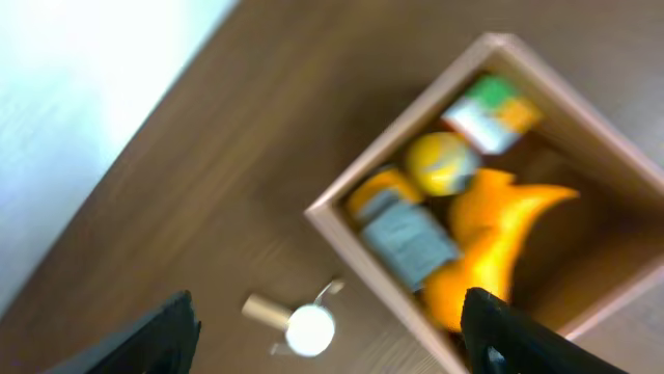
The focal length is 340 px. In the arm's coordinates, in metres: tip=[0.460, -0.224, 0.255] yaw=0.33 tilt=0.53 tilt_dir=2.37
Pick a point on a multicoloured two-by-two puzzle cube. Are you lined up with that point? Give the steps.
Multicoloured two-by-two puzzle cube: pixel (492, 114)
Spot straight below the gripper: (391, 233)
Error right in the image ≈ 0.080 m
Error up in the image ≈ 0.098 m
Image right, in the arm's axes = (cos(yaw), sin(yaw)) = (cos(0.33), sin(0.33)) = (0.946, 0.324)
Image up, in the arm's axes = (-sin(yaw), cos(yaw)) = (-0.324, 0.946)
Move = error right × image right + error up × image up = 0.080 × (0.946, 0.324) + 0.098 × (-0.324, 0.946) = (0.044, 0.119) m
Target = tip + move = (0.460, -0.224) + (0.044, 0.119) = (0.504, -0.105) m
Length of the move = √(0.044² + 0.119²) = 0.127 m
Lined up (within 0.02 m)? 0.127 ≥ 0.02, so no
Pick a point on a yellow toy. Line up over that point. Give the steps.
Yellow toy: pixel (496, 211)
Spot straight below the gripper: (391, 233)
Error right in the image ≈ 0.081 m
Error up in the image ≈ 0.020 m
Image right, in the arm's axes = (cos(yaw), sin(yaw)) = (cos(0.33), sin(0.33)) = (0.946, 0.324)
Image up, in the arm's axes = (-sin(yaw), cos(yaw)) = (-0.324, 0.946)
Move = error right × image right + error up × image up = 0.081 × (0.946, 0.324) + 0.020 × (-0.324, 0.946) = (0.070, 0.045) m
Target = tip + move = (0.460, -0.224) + (0.070, 0.045) = (0.530, -0.179) m
Length of the move = √(0.070² + 0.045²) = 0.083 m
Lined up before the move (within 0.02 m)? 0.083 ≥ 0.02, so no
